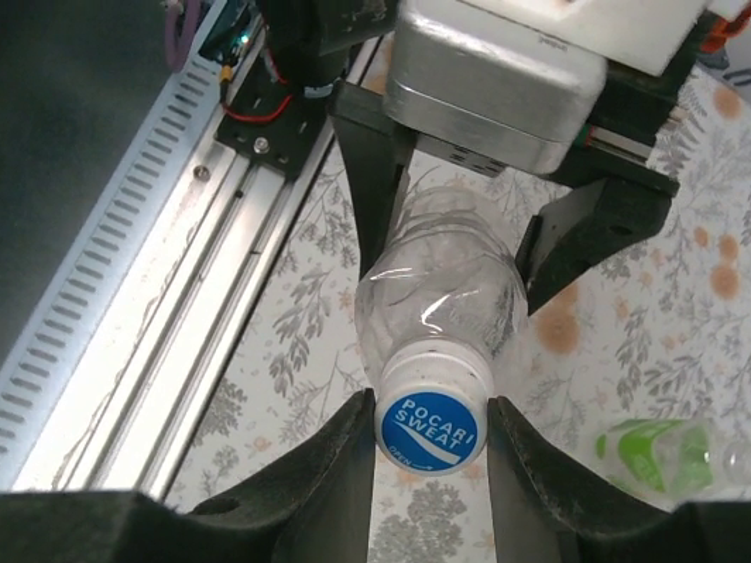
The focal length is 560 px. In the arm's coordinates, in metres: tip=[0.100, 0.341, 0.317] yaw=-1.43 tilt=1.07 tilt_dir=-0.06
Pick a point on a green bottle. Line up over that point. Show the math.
Green bottle: at (664, 455)
Where the gripper would land: (432, 407)
Gap right in the picture ≈ 0.259 m
Gap up in the picture ≈ -0.023 m
Picture right, in the arm's axes = (cos(yaw), sin(yaw)) = (cos(-1.43), sin(-1.43)) = (0.140, -0.990)
Picture up, in the arm's axes = (-sin(yaw), cos(yaw)) = (0.990, 0.140)
Move = gap right · picture right + gap up · picture up = 0.259 · (0.140, -0.990) + (-0.023) · (0.990, 0.140) = (0.013, -0.260) m
Goal = tip + move = (0.100, 0.341) + (0.013, -0.260) = (0.113, 0.081) m
Distance to move = √(0.013² + (-0.260)²) = 0.260 m
Lined up before moving (within 0.02 m)? 0.260 ≥ 0.02, so no
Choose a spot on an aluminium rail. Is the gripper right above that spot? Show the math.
Aluminium rail: at (140, 267)
Where the gripper would land: (432, 407)
Gap right in the picture ≈ -0.121 m
Gap up in the picture ≈ 0.112 m
Picture right, in the arm's axes = (cos(yaw), sin(yaw)) = (cos(-1.43), sin(-1.43)) = (0.140, -0.990)
Picture up, in the arm's axes = (-sin(yaw), cos(yaw)) = (0.990, 0.140)
Move = gap right · picture right + gap up · picture up = -0.121 · (0.140, -0.990) + 0.112 · (0.990, 0.140) = (0.094, 0.135) m
Goal = tip + move = (0.100, 0.341) + (0.094, 0.135) = (0.194, 0.476) m
Distance to move = √(0.094² + 0.135²) = 0.165 m
Lined up (within 0.02 m)? 0.165 ≥ 0.02, so no
